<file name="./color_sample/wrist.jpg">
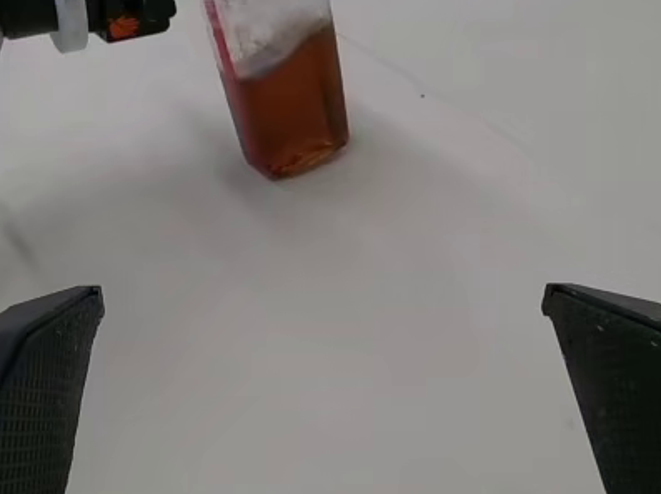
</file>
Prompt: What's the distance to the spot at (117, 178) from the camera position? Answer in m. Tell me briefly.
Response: The depth is 0.368 metres.

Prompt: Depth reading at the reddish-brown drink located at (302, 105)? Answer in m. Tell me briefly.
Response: I'd estimate 0.327 metres.

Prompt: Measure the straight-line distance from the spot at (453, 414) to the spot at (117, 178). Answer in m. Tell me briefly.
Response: Approximately 0.233 metres.

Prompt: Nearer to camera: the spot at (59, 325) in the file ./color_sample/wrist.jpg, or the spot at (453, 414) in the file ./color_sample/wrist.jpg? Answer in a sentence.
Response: The nearer one is the spot at (59, 325) in the file ./color_sample/wrist.jpg.

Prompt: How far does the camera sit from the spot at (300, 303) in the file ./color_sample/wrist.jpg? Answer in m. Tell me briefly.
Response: Somewhere near 0.285 metres.

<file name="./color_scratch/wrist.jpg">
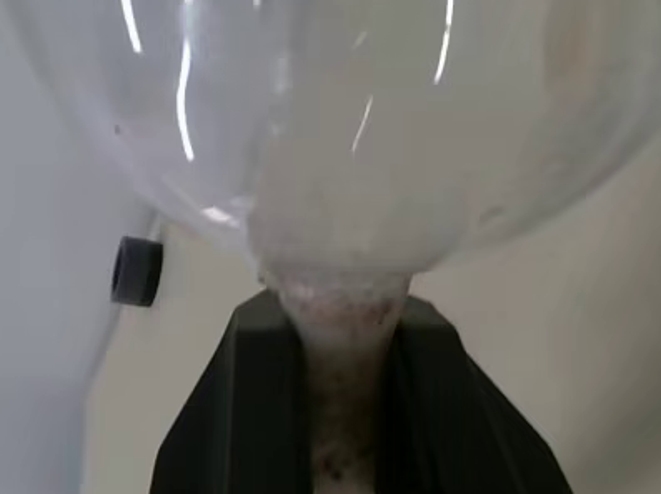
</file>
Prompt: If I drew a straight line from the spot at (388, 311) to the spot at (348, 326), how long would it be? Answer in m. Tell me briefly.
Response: Roughly 0.005 metres.

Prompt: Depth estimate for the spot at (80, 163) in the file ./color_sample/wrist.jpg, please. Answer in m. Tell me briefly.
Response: I'd estimate 0.381 metres.

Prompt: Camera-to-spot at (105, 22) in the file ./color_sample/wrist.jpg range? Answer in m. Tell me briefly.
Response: It's 0.257 metres away.

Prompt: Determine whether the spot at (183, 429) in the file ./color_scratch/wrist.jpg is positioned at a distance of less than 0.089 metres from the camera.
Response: Yes.

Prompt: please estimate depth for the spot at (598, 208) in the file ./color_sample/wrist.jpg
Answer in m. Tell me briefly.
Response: The depth is 0.317 metres.

